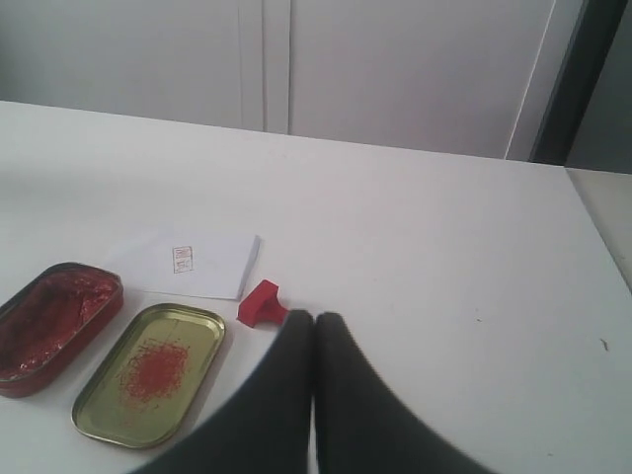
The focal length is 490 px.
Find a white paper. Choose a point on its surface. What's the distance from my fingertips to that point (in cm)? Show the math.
Where the fingertips would meet: pixel (311, 346), depth ≈ 12.0 cm
White paper: pixel (198, 264), depth ≈ 51.4 cm
Forward = object depth - fingertip depth = 51.4 - 12.0 = 39.4 cm
Right of the fingertips ≈ -12.1 cm
Down from the fingertips ≈ 1.8 cm
Straight-line distance = √(forward² + right² + down²) = √(39.4² + (-12.1)² + 1.8²) = 41.3 cm
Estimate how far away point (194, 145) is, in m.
0.729
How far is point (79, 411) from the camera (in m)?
0.373
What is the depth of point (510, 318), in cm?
47.2
